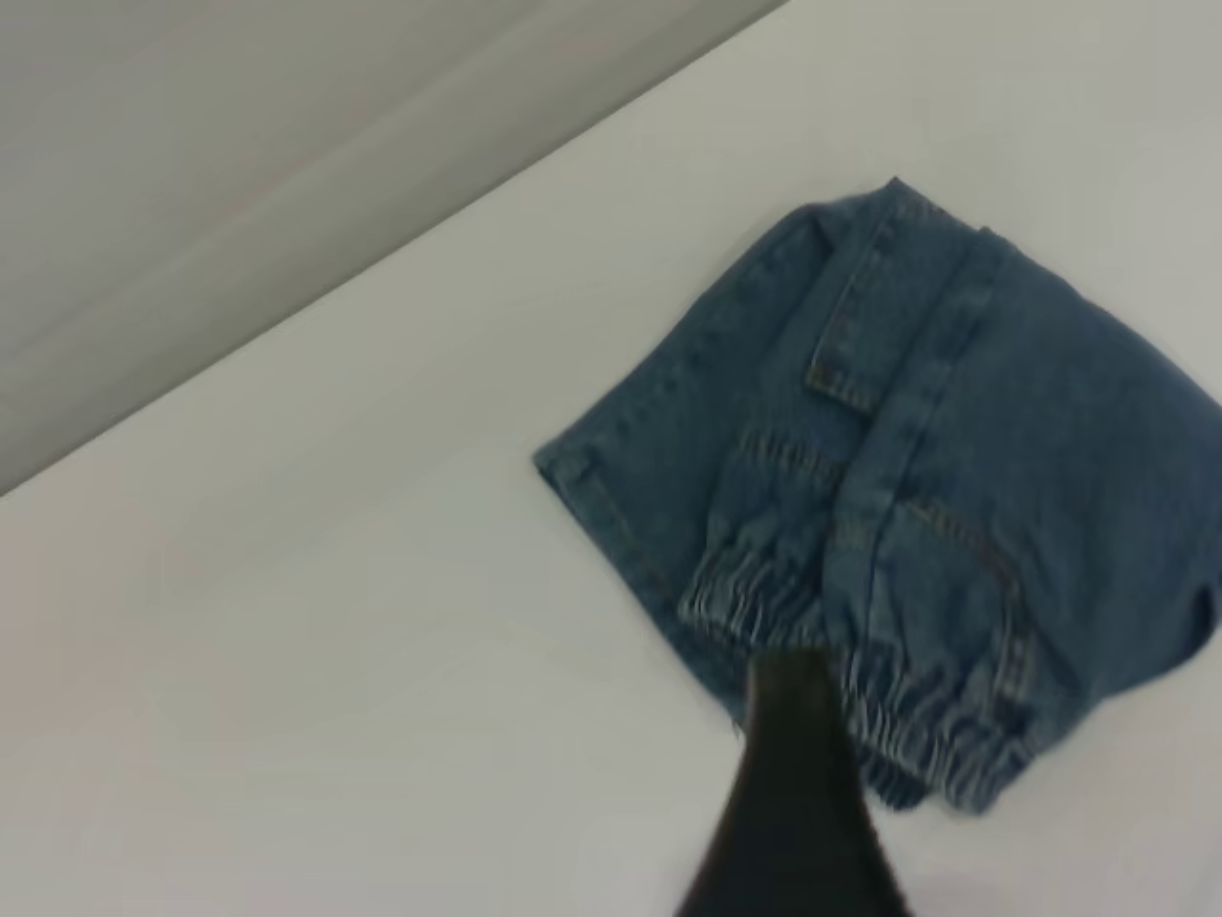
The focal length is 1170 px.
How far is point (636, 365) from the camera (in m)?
0.645
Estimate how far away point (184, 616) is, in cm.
62.9
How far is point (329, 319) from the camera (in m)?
0.677
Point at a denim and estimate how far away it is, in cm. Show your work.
Position in the image: (892, 453)
Opposite edges: (713, 287), (1104, 695)
Apparent span = √((1104 - 713)² + (695 - 287)²) = 565 px
True span ≈ 27.9 cm
Depth = focal length · true span / apparent span = 1170 · 27.9 / 565 = 57.8 cm
